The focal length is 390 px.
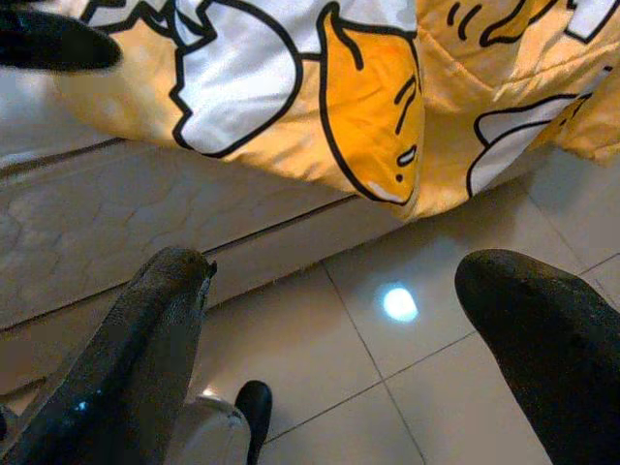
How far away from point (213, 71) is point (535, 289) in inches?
10.53

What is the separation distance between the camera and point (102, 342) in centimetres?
6.2

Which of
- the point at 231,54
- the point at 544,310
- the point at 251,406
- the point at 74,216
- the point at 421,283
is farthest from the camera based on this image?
the point at 421,283

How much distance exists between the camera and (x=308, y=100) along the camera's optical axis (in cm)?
29.8

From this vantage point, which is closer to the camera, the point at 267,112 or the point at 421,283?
the point at 267,112

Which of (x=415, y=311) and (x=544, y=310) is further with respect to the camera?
(x=415, y=311)

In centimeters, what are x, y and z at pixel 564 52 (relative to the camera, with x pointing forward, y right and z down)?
(38.7, 25.4, -17.9)

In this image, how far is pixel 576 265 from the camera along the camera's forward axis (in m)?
0.830

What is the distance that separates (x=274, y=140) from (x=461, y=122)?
0.226 metres

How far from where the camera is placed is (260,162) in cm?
30.9

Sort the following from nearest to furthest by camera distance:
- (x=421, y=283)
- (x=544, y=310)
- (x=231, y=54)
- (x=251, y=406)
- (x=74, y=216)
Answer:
(x=544, y=310)
(x=231, y=54)
(x=74, y=216)
(x=251, y=406)
(x=421, y=283)

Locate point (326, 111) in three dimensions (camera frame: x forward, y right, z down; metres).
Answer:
(0.302, 0.014, -0.093)

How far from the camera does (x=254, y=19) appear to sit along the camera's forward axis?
275 millimetres

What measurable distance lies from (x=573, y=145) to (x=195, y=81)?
642mm

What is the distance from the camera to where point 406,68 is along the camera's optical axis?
0.982ft

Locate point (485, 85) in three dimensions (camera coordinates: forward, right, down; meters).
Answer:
(0.361, 0.164, -0.136)

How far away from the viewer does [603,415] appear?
6.1 centimetres

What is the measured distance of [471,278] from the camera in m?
0.096

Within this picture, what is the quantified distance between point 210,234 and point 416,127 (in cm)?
26.5

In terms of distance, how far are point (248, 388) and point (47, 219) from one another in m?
0.444

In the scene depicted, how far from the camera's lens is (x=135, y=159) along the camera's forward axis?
32.3cm

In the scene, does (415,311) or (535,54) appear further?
(415,311)

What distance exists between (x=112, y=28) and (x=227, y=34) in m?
0.074
